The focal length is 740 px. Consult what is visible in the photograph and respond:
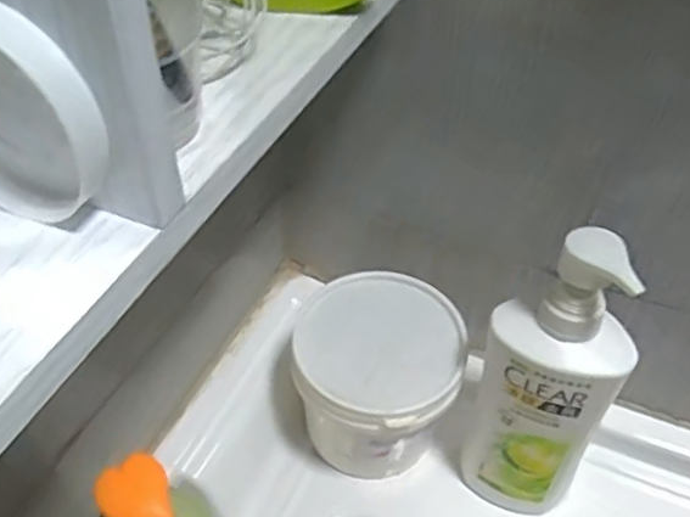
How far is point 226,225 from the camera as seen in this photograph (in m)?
0.670

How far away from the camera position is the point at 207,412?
1.869 feet

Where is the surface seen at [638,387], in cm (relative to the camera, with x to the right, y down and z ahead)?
(23.3, 10.4, 59.4)

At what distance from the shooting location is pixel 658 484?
583 millimetres

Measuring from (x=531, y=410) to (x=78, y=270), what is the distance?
324mm

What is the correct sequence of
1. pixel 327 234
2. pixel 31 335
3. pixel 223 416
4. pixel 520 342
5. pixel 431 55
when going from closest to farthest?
pixel 31 335, pixel 520 342, pixel 431 55, pixel 223 416, pixel 327 234

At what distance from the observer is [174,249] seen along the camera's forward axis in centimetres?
27.8

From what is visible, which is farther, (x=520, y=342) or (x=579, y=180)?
(x=579, y=180)

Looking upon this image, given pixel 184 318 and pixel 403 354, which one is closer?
pixel 403 354

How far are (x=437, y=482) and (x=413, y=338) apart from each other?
0.133 m

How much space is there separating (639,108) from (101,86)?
0.345 m

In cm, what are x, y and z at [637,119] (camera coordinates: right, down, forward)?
(18.0, -8.5, 47.3)

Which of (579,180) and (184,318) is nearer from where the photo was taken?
(579,180)

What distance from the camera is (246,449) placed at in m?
0.573

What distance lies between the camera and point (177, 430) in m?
0.558

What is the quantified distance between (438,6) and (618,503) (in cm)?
39.8

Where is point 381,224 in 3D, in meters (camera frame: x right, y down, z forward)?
(0.030, -0.027, 0.614)

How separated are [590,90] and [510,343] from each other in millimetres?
164

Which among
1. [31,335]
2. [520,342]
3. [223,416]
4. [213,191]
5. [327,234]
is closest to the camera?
[31,335]

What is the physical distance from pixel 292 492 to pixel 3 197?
0.373 m

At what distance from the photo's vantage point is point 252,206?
66.1cm

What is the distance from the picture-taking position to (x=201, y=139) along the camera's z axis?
0.314 m

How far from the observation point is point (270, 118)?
1.050 feet
